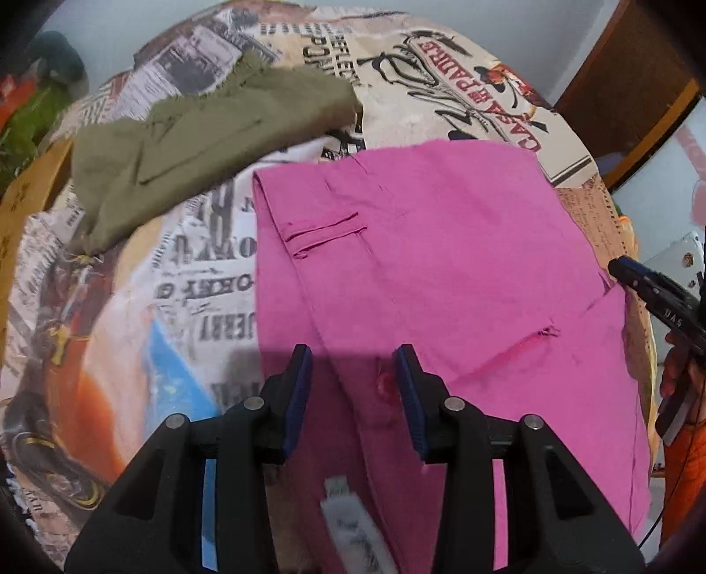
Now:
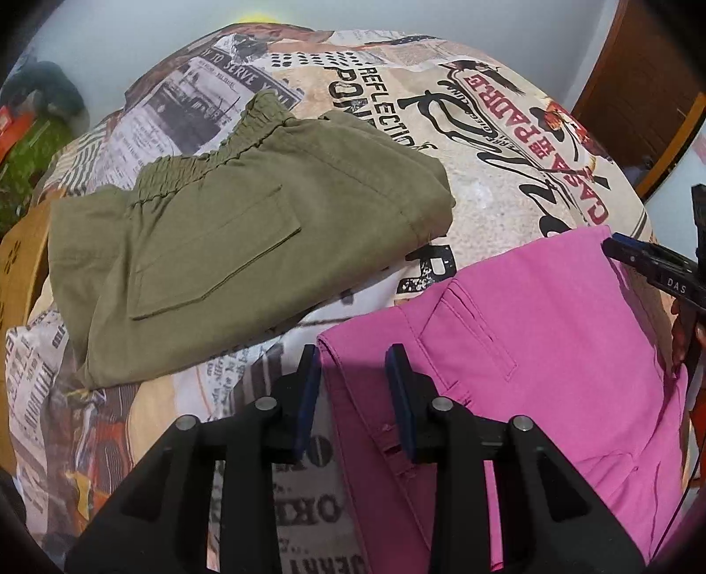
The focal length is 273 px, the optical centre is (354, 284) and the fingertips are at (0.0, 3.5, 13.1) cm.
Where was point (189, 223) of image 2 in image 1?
[189, 129]
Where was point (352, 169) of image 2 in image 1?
[297, 90]
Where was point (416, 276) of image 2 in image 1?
[336, 150]
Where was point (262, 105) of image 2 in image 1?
[247, 59]
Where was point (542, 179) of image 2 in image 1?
[465, 110]
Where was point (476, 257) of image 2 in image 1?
[382, 146]
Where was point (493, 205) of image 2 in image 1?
[405, 119]
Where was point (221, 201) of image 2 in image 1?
[213, 115]
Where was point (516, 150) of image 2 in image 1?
[448, 93]
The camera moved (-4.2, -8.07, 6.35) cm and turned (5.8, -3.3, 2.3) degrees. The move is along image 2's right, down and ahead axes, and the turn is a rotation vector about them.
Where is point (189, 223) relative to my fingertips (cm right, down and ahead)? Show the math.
In image 1: (189, 129)
Lens distortion: too large to triangulate
Depth ≈ 15.0 cm
Right of the camera ≈ -10.7 cm
Down from the camera ≈ -4.0 cm
Offset = (right, down, depth) − fingertips = (-10.7, -4.0, 15.0) − (0.0, 3.5, 13.1) = (-10.7, -7.5, 1.9) cm
Between the fingers? no
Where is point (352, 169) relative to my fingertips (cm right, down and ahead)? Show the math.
In image 1: (297, 90)
Lens distortion: too large to triangulate
Depth ≈ 13.8 cm
Right of the camera ≈ -0.1 cm
Down from the camera ≈ -6.2 cm
Offset = (right, down, depth) − fingertips = (-0.1, -6.2, 13.8) − (0.0, 3.5, 13.1) = (-0.1, -9.7, 0.7) cm
Between the fingers? no
